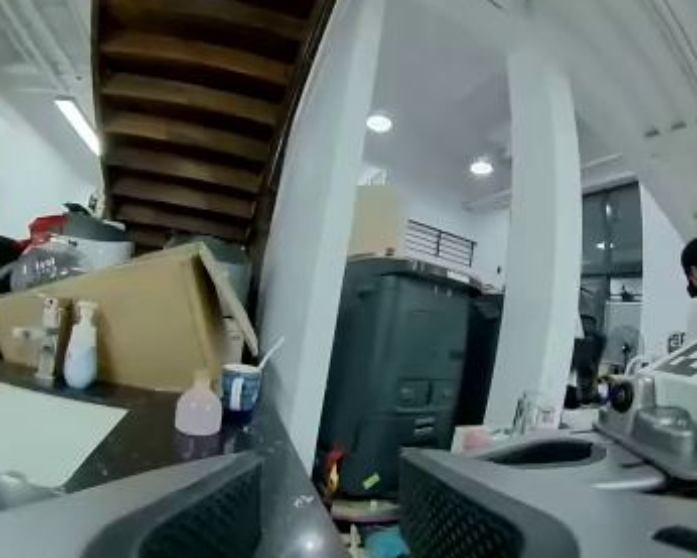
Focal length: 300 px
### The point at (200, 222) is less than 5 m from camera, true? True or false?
true

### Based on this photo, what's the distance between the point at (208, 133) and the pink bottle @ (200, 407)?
2.09 m

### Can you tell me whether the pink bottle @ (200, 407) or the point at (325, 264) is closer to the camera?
the pink bottle @ (200, 407)

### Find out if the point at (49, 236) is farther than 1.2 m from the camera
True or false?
false

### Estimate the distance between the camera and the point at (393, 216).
2.42 m

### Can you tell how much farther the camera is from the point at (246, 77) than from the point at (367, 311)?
0.51 m

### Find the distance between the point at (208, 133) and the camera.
1.93 m

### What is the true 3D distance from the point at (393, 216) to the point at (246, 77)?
1.45 m

